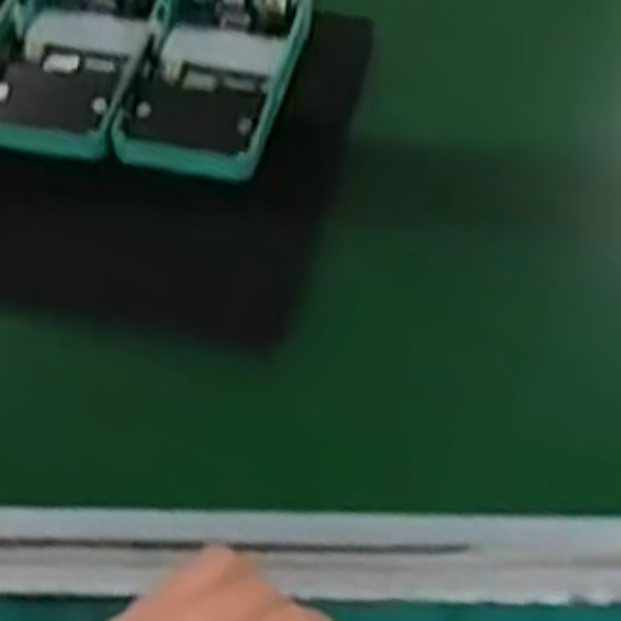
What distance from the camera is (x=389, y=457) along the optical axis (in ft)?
2.258

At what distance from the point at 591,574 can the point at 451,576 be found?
0.184 ft

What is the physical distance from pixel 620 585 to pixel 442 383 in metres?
0.237

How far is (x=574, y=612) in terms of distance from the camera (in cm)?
46.3

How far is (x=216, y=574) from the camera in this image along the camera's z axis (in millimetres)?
401

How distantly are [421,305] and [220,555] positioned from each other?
30.8 cm

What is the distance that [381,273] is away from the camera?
2.262 ft

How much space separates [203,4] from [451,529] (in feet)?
1.150

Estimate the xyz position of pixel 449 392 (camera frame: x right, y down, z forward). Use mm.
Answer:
(79, 47, 696)

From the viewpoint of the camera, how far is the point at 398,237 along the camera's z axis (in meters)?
0.688

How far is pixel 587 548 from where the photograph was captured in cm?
48.1

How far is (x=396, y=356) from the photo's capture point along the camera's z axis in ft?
2.274

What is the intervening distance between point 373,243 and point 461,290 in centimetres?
6.1

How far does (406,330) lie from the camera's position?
694 millimetres

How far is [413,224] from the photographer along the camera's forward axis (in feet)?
2.269

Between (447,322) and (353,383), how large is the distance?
0.066 m

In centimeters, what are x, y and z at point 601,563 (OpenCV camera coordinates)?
(11.4, 9.9, 47.8)

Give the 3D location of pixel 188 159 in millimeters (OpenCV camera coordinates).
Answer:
(-60, -74, 600)
